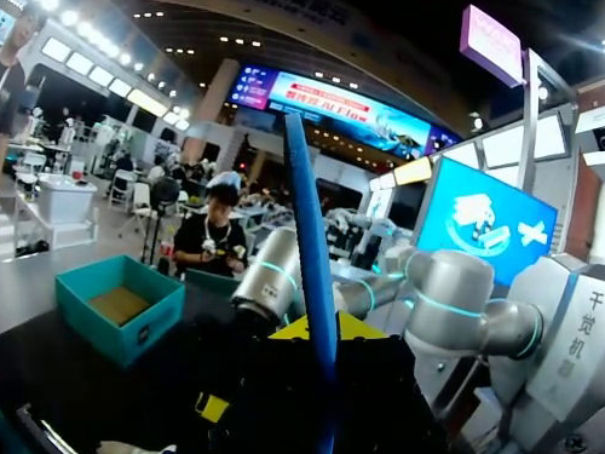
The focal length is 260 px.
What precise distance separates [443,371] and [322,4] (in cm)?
686.9

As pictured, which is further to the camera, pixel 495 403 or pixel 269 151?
pixel 269 151

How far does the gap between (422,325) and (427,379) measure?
2309 millimetres

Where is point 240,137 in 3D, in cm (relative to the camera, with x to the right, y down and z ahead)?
(-174.1, -239.9, 654.5)

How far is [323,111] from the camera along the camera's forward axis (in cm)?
625.9

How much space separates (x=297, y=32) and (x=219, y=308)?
5411 mm

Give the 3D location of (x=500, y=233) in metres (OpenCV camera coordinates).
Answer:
(1.271, 0.058, 1.300)

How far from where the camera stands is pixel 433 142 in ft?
19.34

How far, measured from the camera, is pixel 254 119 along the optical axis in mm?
6629

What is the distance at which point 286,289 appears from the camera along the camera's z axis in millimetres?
437

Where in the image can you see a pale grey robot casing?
(586, 334)

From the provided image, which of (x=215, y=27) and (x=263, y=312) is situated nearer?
(x=263, y=312)

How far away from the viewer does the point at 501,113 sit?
330.5 cm

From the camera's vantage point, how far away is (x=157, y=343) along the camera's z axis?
646 mm

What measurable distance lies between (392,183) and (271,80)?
435.2cm

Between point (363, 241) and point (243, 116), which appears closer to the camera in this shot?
point (363, 241)

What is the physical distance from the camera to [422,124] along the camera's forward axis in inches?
232.68

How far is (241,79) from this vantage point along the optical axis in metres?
6.26
